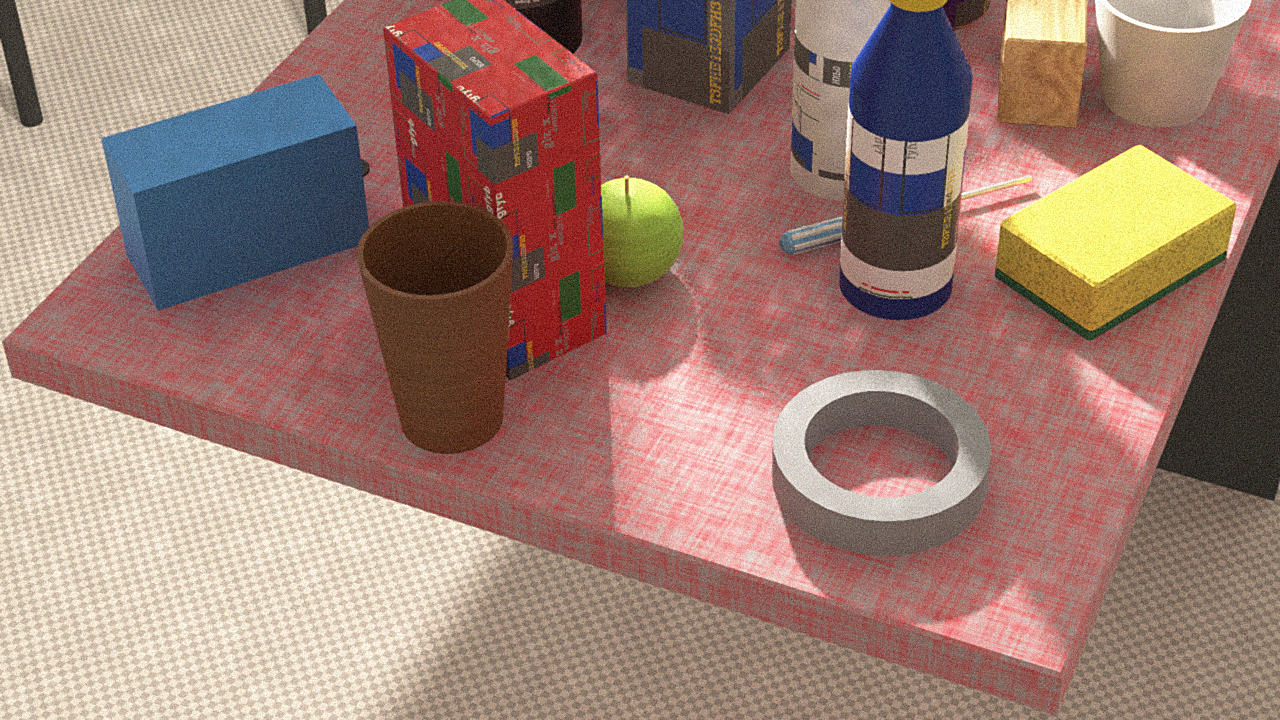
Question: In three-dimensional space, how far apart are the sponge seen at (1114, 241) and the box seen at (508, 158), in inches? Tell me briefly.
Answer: distance from the sponge seen at (1114, 241) to the box seen at (508, 158) is roughly 13.2 inches

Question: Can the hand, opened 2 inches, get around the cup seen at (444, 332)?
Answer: no

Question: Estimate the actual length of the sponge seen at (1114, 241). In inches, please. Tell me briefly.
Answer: A ruler laid along the sponge seen at (1114, 241) would read about 4.7 inches.

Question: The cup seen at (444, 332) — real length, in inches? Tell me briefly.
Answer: The longest measurement of the cup seen at (444, 332) is around 5.0 inches.

